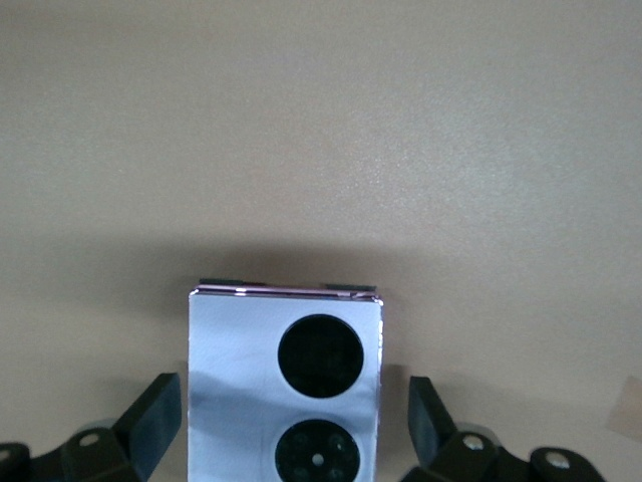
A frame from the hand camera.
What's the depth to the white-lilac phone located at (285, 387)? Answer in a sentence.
The camera sees the white-lilac phone located at (285, 387) at a depth of 14.2 centimeters.
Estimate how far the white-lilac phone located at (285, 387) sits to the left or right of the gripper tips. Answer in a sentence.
The lateral offset of the white-lilac phone located at (285, 387) from the gripper fingertips is 0.3 centimeters to the left.
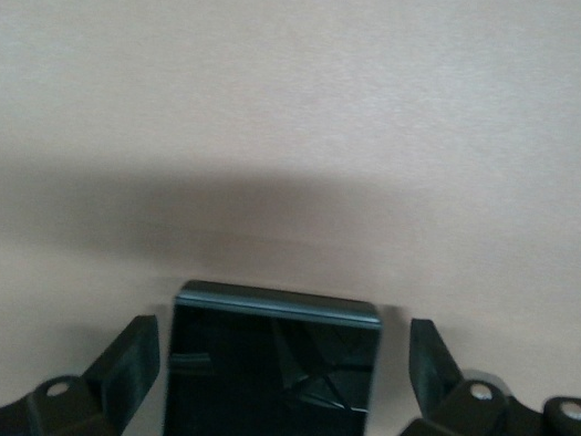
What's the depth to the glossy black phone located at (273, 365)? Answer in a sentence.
The camera sees the glossy black phone located at (273, 365) at a depth of 14.9 centimeters.
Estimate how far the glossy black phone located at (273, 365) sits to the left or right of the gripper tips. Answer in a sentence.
The lateral offset of the glossy black phone located at (273, 365) from the gripper fingertips is 0.4 centimeters to the left.
